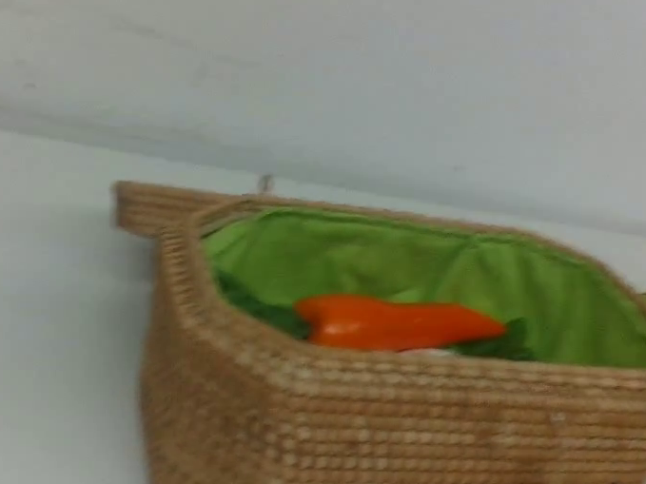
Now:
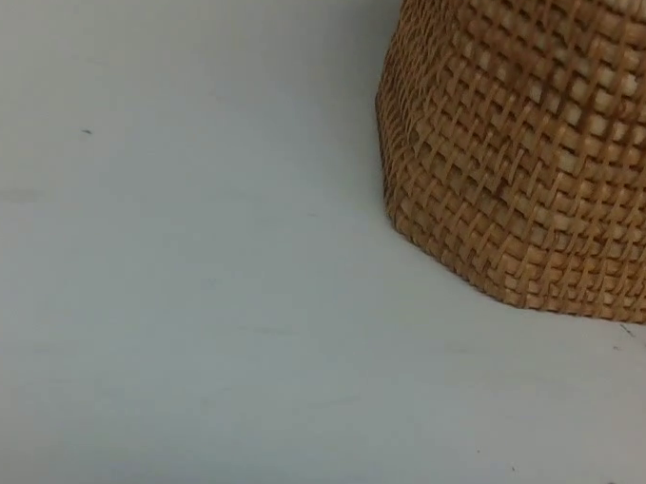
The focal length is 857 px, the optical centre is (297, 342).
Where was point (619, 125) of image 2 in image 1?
[306, 457]
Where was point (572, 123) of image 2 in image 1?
[271, 458]
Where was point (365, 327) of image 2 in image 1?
out of view
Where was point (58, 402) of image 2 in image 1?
out of view
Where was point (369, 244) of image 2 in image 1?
out of view
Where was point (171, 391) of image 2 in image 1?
out of view
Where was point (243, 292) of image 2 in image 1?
out of view
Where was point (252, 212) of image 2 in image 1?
out of view
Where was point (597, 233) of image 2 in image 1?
out of view
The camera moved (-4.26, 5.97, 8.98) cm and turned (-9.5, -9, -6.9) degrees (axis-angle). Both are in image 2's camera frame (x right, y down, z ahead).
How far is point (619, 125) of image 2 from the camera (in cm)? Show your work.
In image 1: (306, 457)
Lens distortion: small
Without the rotation = (306, 457) rotated by (9.5, 9, 6.9) degrees = (436, 323)
Parallax in y = 323 - 125 = 198 px
Pixels from centre = 323 - 342 = -19 px
Depth = (focal length × move down - pixels from centre × move ahead) / parallax = (857 × 5.97 - (-19) × 8.98) / 198 = (5116.29 - (-170.62)) / 198 = 5286.91 / 198 = 26.7 cm
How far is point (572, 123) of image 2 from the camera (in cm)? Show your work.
In image 1: (271, 458)
Lens distortion: small
Without the rotation = (271, 458) rotated by (9.5, 9, 6.9) degrees = (401, 320)
Parallax in y = 320 - 123 = 197 px
Pixels from centre = 320 - 342 = -22 px
Depth = (focal length × move down - pixels from centre × move ahead) / parallax = (857 × 5.97 - (-22) × 8.98) / 197 = (5116.29 - (-197.56)) / 197 = 5313.85 / 197 = 27.0 cm
